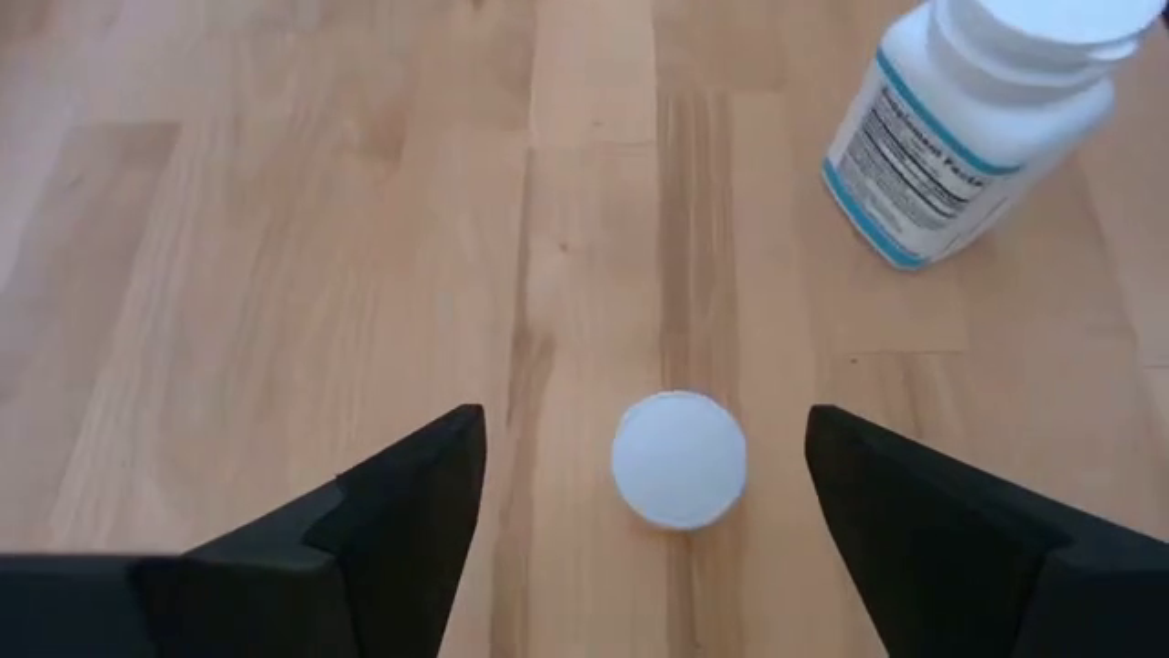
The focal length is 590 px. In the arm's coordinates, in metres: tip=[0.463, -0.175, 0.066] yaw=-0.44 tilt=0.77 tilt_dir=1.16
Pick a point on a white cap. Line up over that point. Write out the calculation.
White cap: at (680, 459)
Going straight down, the gripper lands at: (643, 445)
Offset right in the picture ≈ 0.007 m
Offset up in the picture ≈ -0.002 m
Picture right, in the arm's axes = (cos(yaw), sin(yaw)) = (cos(-0.44), sin(-0.44)) = (0.905, -0.426)
Picture up, in the arm's axes = (-sin(yaw), cos(yaw)) = (0.426, 0.905)
Move = offset right × picture right + offset up × picture up = 0.007 × (0.905, -0.426) + (-0.002) × (0.426, 0.905) = (0.005, -0.005) m
New position = tip + move = (0.463, -0.175) + (0.005, -0.005) = (0.468, -0.180) m
Length of the move = √(0.005² + (-0.005)²) = 0.007 m
Lined up before the move (within 0.02 m)? 0.007 < 0.02, so yes
